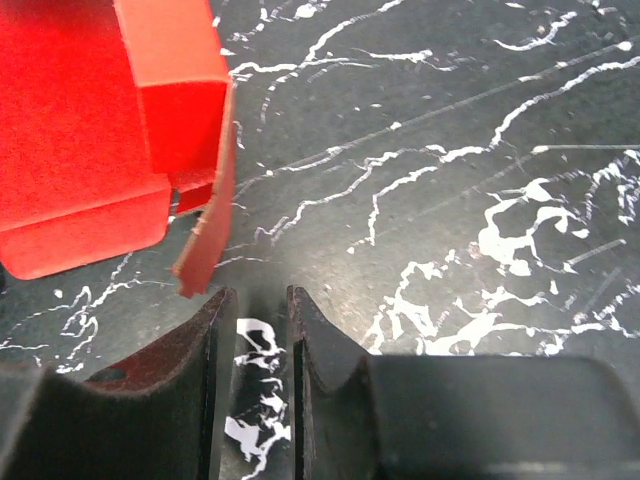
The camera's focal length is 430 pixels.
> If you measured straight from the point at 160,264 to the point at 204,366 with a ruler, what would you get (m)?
Close to 0.094 metres.
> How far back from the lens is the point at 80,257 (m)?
Approximately 0.170 metres.
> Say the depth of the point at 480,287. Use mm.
About 183 millimetres from the camera.
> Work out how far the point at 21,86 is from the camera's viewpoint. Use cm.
18.1 centimetres from the camera.
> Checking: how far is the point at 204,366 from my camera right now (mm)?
Depth: 92 millimetres.
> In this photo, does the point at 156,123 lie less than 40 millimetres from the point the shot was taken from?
Nope
